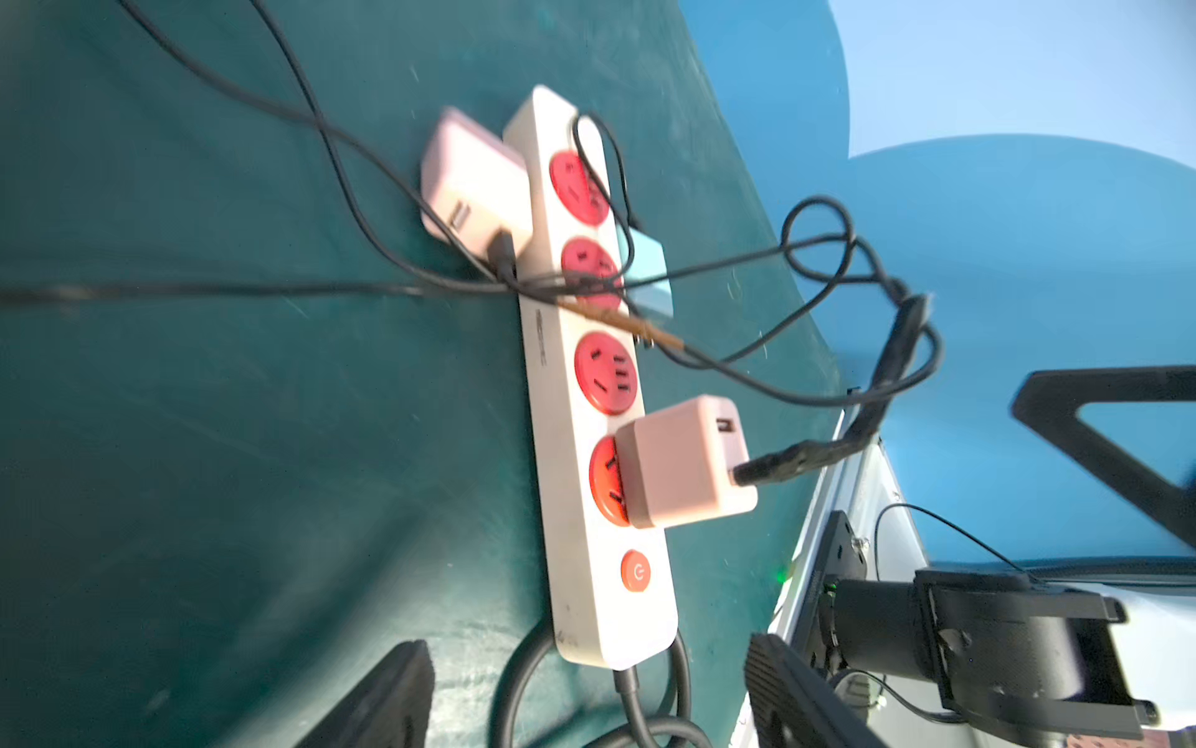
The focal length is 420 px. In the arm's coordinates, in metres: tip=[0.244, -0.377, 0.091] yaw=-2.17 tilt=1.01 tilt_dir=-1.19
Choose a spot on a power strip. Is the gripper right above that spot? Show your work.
Power strip: at (608, 559)
Going straight down, the gripper lands at: (446, 601)
Offset right in the picture ≈ 0.052 m
Offset up in the picture ≈ 0.013 m
Picture right, in the arm's axes = (cos(yaw), sin(yaw)) = (cos(-2.17), sin(-2.17)) = (-0.564, -0.826)
Picture up, in the arm's axes = (-sin(yaw), cos(yaw)) = (0.826, -0.564)
Move = offset right × picture right + offset up × picture up = 0.052 × (-0.564, -0.826) + 0.013 × (0.826, -0.564) = (-0.019, -0.050) m
Target = tip + move = (0.244, -0.377) + (-0.019, -0.050) = (0.225, -0.427) m
Distance to move = √((-0.019)² + (-0.050)²) = 0.053 m
Lined up (within 0.02 m)? 0.053 ≥ 0.02, so no
